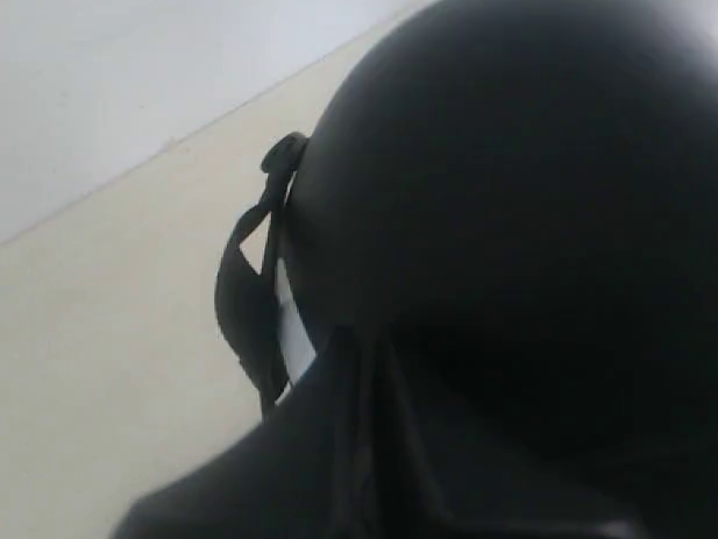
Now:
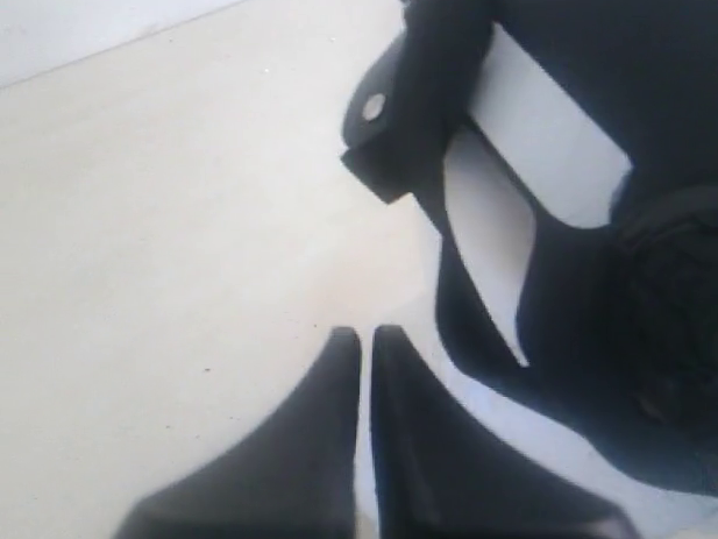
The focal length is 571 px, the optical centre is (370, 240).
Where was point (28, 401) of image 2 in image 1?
[74, 513]
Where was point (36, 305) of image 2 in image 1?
[76, 420]
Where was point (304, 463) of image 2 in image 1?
on the gripper
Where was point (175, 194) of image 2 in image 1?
[193, 295]
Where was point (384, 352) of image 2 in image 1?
on the gripper
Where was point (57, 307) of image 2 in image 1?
[94, 420]
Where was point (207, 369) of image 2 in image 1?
hidden
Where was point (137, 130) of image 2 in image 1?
[156, 239]
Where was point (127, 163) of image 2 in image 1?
[148, 272]
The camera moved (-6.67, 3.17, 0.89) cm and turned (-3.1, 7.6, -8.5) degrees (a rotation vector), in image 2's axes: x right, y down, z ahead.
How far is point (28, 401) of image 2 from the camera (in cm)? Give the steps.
Match in image 1: (74, 513)
Lens distortion: small
Without the rotation = (74, 513) rotated by (3.1, -7.6, 8.5) degrees = (-60, 443)
Disparity in x = -60 - 28 = -88 px
Pixels from centre = -60 - 370 = -430 px
Depth = (focal length * move right - pixels from centre * move ahead) / disparity = (571 * (-6.67) - (-430) * 0.89) / (-88) = (-3808.57 - (-382.7)) / (-88) = -3425.87 / (-88) = 38.9 cm
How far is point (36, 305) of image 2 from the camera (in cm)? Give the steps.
Match in image 1: (76, 420)
Lens distortion: small
Without the rotation = (76, 420) rotated by (3.1, -7.6, 8.5) degrees = (-46, 346)
Disparity in x = -46 - 36 = -82 px
Pixels from centre = -46 - 370 = -416 px
Depth = (focal length * move right - pixels from centre * move ahead) / disparity = (571 * (-6.67) - (-416) * 0.89) / (-82) = (-3808.57 - (-370.24)) / (-82) = -3438.33 / (-82) = 41.9 cm
